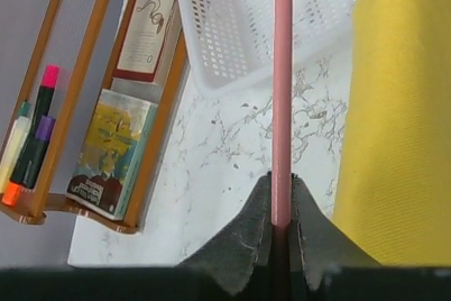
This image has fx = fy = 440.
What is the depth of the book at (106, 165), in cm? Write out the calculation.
Actual size: about 19.7 cm
Edge pixels: (93, 210), (128, 96)
Apparent size = sqrt((128 - 93)^2 + (210 - 96)^2) = 119 px
Distance from the camera = focal length * actual size / apparent size = 440 * 19.7 / 119 = 72.8 cm
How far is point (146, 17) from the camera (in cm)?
76.6
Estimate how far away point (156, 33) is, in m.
0.74
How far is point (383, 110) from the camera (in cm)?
18.8
